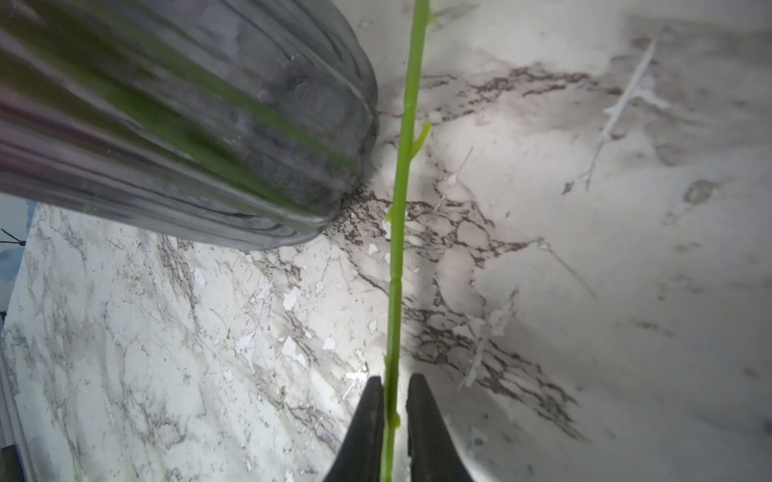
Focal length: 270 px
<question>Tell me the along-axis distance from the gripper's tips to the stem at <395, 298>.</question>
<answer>25 mm</answer>
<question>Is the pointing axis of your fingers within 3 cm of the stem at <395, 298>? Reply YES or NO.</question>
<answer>YES</answer>
